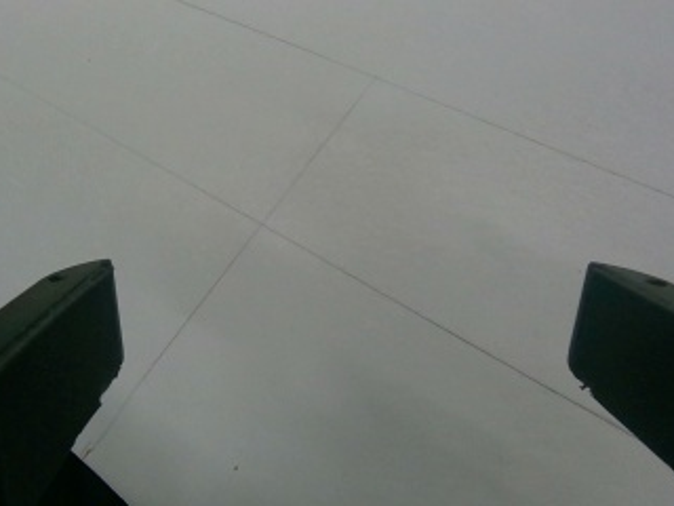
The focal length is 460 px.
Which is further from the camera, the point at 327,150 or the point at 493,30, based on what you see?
the point at 493,30

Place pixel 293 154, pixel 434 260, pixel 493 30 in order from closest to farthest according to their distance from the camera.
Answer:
pixel 434 260
pixel 293 154
pixel 493 30

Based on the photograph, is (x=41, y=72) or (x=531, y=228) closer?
(x=531, y=228)

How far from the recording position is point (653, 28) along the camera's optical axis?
225 millimetres

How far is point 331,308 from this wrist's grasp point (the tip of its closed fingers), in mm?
64

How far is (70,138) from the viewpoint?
0.706 ft

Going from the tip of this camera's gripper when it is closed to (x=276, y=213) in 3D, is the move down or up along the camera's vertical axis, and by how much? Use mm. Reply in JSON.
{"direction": "up", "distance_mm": 23}

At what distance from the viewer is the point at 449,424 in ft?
0.516

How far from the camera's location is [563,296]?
17.4 centimetres

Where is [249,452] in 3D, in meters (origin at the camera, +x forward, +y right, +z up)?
(0.155, -0.030, -0.068)

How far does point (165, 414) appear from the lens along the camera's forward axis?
0.161m

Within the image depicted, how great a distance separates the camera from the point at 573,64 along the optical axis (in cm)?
21.8

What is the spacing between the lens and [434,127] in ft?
0.679

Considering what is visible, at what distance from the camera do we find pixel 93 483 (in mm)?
152

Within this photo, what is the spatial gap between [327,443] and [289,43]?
19.1 centimetres

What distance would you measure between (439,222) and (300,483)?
110 millimetres

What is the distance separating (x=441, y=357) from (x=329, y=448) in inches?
1.97

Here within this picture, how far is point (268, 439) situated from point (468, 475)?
0.067 metres

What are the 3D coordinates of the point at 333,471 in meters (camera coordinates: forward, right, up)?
(0.152, -0.001, -0.072)

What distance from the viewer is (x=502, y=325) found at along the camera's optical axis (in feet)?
0.558

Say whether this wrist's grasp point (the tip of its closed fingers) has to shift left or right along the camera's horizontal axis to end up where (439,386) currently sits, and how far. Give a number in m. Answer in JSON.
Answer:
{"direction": "right", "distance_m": 0.035}

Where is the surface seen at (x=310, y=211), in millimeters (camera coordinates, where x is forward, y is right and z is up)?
(193, -11, 17)

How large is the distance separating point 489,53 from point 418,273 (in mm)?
119

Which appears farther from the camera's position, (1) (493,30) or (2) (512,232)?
(1) (493,30)

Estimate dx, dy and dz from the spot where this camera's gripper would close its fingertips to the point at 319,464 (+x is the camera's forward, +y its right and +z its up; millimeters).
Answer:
(40, -6, -65)

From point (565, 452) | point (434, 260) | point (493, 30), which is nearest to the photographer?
point (565, 452)

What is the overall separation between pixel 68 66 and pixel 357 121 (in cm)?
16.2
